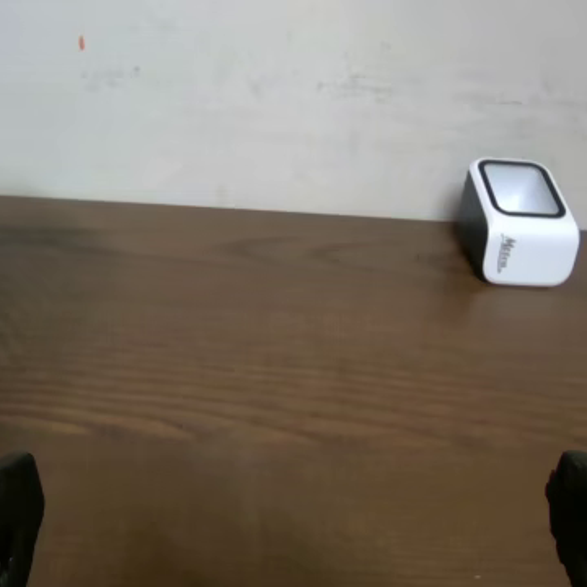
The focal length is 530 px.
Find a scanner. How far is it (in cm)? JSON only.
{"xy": [519, 220], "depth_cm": 47.5}
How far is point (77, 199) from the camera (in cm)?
59.4
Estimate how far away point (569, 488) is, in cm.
8.8
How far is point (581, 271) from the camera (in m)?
0.539
